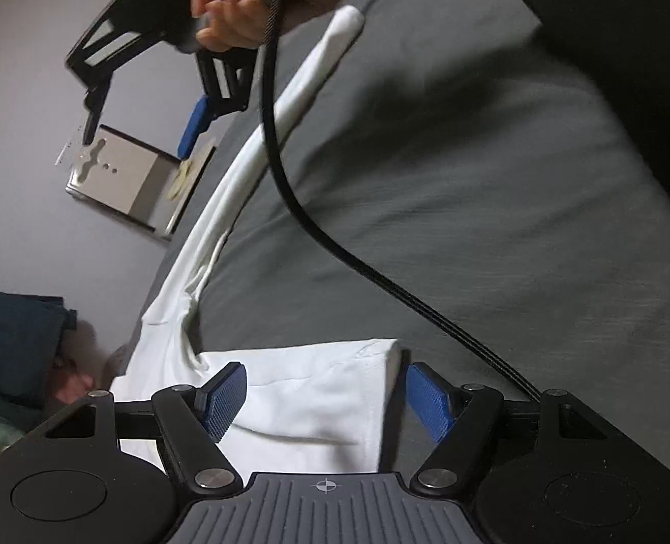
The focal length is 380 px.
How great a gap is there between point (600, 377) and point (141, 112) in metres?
2.082

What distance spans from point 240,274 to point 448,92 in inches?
9.84

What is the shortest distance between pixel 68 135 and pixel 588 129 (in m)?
2.041

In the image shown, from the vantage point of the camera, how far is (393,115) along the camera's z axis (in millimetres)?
274

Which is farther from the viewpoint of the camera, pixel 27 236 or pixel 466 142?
pixel 27 236

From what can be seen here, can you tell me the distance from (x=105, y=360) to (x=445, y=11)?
1.923m

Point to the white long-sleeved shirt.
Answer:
(306, 398)

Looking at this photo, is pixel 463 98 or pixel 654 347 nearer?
pixel 654 347

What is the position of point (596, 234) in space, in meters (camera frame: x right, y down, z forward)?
(0.109, -0.016, 0.132)

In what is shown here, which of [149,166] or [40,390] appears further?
[149,166]

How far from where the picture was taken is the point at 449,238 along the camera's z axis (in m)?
0.194

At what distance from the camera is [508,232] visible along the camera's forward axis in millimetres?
167

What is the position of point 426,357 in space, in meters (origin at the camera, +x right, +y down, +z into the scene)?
(0.044, 0.041, 0.177)

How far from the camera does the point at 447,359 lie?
16.7 cm

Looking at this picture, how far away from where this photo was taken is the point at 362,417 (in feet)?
0.579

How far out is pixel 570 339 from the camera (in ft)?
0.416

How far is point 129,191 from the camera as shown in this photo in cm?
159.8

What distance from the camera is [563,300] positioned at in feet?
0.443
